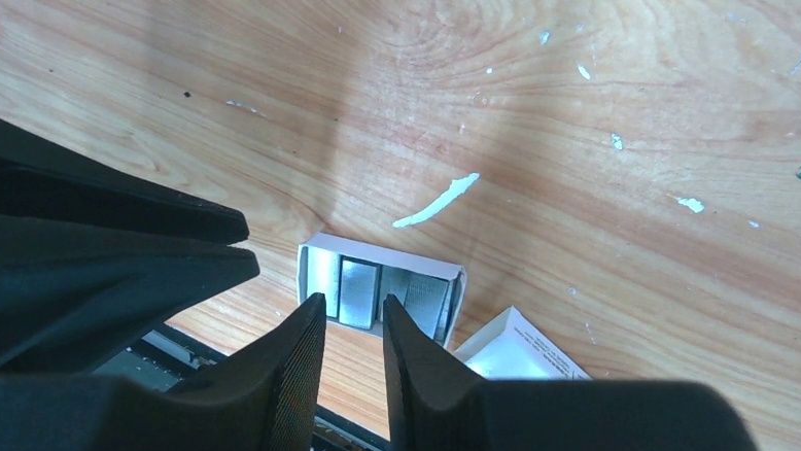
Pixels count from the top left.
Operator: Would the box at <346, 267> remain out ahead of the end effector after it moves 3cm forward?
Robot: No
